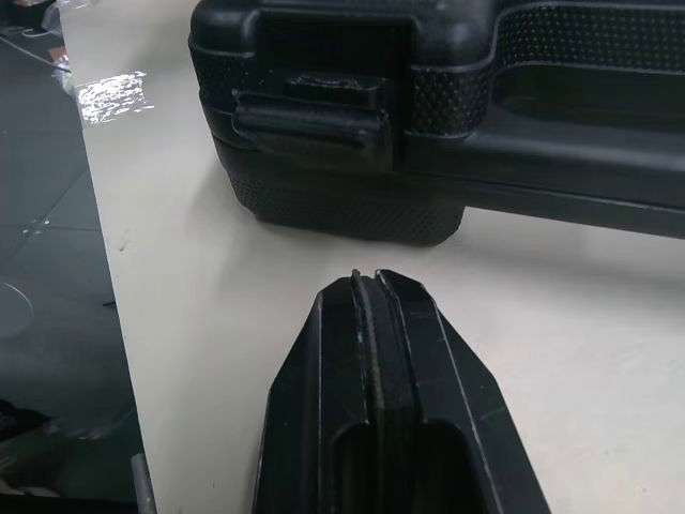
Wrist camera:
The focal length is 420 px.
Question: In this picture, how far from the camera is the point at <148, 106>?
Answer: ~20 cm

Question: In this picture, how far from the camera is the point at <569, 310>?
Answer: ~11 cm

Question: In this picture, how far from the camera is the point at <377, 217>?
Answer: ~12 cm

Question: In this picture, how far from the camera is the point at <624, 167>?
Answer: ~8 cm

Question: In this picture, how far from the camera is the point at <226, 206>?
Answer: ~14 cm

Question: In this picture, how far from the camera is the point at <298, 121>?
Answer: ~9 cm

